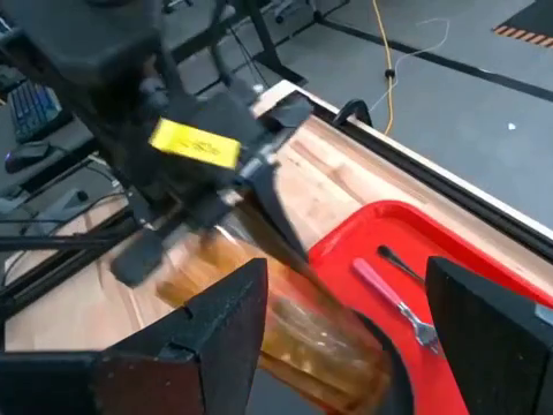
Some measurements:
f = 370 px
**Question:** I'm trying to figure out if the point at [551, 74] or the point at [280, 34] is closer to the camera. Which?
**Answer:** point at [551, 74]

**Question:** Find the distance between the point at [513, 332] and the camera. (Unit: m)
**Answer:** 0.063

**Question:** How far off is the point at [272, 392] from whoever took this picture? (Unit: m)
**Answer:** 0.463

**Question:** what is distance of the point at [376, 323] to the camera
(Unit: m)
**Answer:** 0.440

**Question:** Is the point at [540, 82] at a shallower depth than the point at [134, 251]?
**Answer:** no

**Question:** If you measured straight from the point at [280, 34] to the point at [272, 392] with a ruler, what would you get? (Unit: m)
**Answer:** 3.624

